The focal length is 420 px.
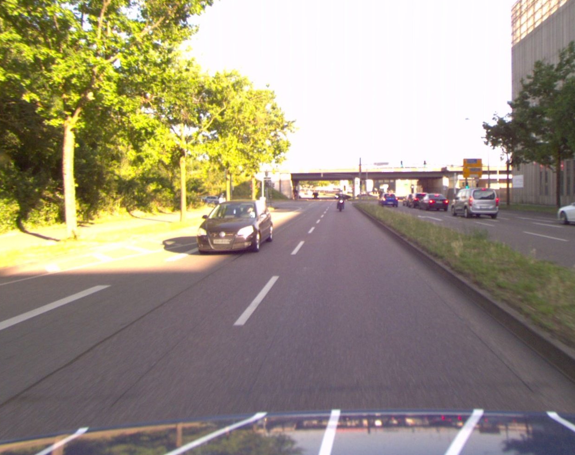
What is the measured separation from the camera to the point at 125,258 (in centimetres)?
1261

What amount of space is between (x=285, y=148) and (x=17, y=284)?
3186 cm

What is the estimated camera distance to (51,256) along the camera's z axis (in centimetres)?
1249

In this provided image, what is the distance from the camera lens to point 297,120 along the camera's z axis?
32.9 meters

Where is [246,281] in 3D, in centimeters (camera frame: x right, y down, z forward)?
(-74, 103, 849)

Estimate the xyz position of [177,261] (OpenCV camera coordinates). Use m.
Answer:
(-2.76, 0.85, 11.51)

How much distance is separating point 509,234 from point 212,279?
1113cm

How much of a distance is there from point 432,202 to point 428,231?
21.7 meters

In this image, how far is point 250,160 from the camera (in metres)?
34.8

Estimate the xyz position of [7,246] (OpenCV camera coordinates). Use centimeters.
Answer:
(-934, 55, 1562)

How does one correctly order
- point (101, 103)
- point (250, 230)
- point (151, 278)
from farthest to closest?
point (101, 103) → point (250, 230) → point (151, 278)

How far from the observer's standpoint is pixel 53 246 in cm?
1503

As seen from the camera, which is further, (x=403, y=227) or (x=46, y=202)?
(x=46, y=202)

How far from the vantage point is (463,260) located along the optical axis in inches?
314

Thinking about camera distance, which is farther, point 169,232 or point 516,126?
point 516,126

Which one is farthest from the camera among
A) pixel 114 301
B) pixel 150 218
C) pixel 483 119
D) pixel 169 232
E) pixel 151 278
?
pixel 483 119

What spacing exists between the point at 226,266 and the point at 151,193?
88.0 feet

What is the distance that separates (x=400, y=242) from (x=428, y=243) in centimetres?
161

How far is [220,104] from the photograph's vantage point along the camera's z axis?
80.1 feet

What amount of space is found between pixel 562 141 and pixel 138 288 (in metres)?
29.7

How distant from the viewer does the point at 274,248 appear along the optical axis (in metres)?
13.2

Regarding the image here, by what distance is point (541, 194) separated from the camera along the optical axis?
46.8 m
